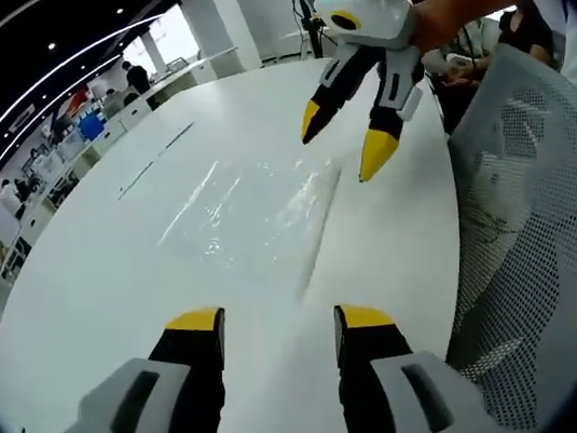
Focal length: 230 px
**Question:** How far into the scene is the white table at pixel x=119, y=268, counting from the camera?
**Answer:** Roughly 26.1 centimeters

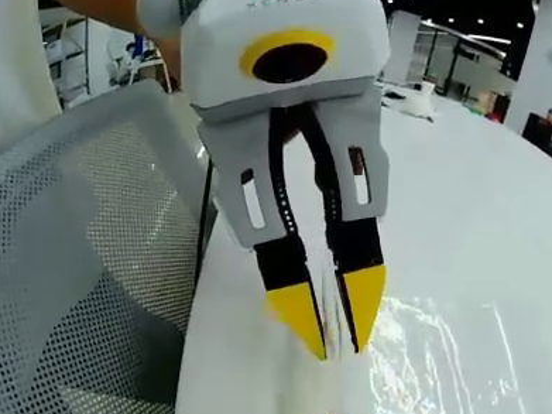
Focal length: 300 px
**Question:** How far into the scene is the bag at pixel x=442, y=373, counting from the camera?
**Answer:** Roughly 15.8 centimeters

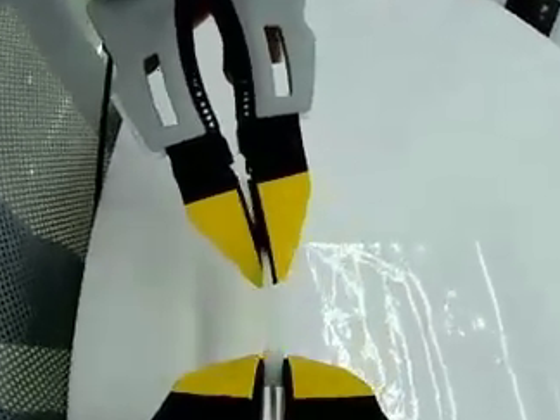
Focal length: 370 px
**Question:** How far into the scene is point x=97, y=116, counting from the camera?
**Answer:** Roughly 27.5 centimeters

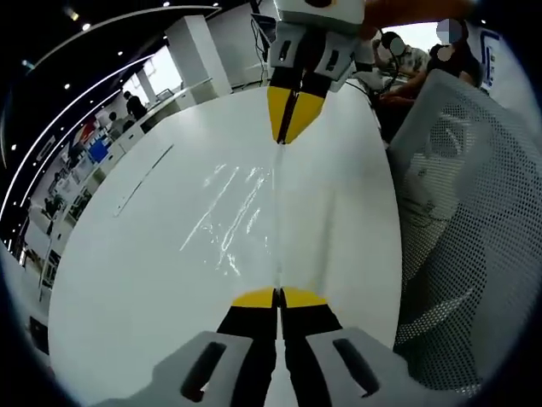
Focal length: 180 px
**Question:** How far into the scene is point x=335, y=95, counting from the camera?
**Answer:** Roughly 44.7 centimeters

